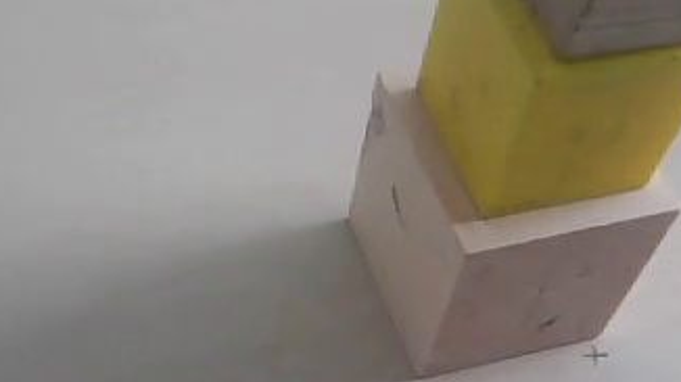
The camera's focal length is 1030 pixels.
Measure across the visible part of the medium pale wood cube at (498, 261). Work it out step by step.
Real span ≈ 10.7 cm
Endpoints: (354, 201), (616, 310)
Apparent span = √((616 − 354)² + (310 − 201)²) = 284 px
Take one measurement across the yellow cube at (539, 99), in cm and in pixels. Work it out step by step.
Real span ≈ 8.1 cm
Endpoints: (429, 47), (661, 157)
Apparent span = √((661 − 429)² + (157 − 47)²) = 257 px
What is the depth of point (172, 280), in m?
0.39
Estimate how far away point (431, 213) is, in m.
0.34
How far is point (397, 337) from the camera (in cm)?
38.8
